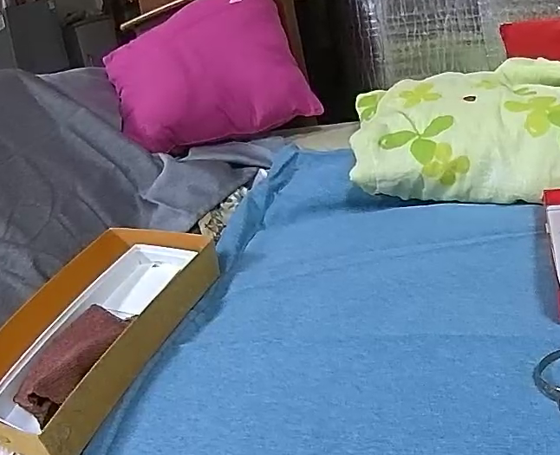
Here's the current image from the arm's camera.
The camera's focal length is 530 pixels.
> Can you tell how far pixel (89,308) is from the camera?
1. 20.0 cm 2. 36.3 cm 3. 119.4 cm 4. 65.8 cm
4
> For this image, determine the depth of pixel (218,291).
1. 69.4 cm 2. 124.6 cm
1
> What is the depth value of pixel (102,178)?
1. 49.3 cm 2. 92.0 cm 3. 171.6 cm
2
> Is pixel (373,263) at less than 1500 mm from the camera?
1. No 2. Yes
2
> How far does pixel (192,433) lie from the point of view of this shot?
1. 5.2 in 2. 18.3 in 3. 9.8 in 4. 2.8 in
2
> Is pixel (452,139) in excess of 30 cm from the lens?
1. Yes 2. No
1
